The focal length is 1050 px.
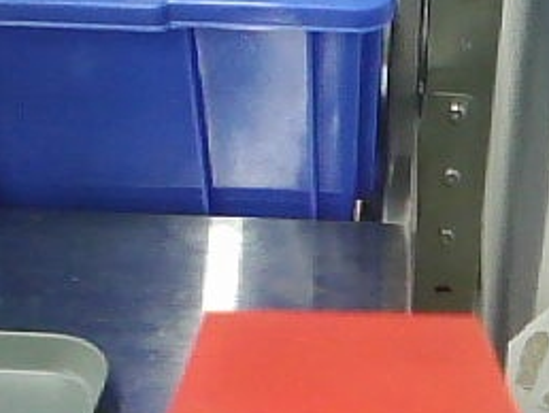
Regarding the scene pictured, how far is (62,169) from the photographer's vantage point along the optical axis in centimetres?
63.0

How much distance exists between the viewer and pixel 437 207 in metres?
0.741

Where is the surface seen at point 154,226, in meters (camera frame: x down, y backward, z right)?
(0.012, -0.606, -0.068)

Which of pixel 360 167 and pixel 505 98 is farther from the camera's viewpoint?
pixel 505 98

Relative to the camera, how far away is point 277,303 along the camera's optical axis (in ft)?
1.771

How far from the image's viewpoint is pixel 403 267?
569mm

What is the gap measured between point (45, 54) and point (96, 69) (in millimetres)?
28

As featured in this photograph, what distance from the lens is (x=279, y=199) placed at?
2.065 ft

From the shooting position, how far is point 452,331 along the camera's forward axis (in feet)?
0.410

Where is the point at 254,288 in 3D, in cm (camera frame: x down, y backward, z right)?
(4.3, -55.1, -1.0)

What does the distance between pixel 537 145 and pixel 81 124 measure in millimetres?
423

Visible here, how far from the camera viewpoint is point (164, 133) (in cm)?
60.8

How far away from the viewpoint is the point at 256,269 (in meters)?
0.566

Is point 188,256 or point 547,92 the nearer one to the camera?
point 188,256

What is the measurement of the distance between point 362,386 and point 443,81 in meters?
0.622

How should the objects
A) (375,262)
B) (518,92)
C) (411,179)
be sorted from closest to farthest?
(375,262) < (411,179) < (518,92)

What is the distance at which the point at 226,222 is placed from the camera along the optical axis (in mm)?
610

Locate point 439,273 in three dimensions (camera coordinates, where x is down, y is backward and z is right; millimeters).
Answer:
(50, -771, 122)

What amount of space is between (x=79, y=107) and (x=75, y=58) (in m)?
0.032

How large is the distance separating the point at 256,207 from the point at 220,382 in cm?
52.8

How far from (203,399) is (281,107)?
1.625ft

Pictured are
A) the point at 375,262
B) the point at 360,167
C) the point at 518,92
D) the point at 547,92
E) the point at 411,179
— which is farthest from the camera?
the point at 518,92

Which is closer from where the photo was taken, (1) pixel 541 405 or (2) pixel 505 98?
(1) pixel 541 405
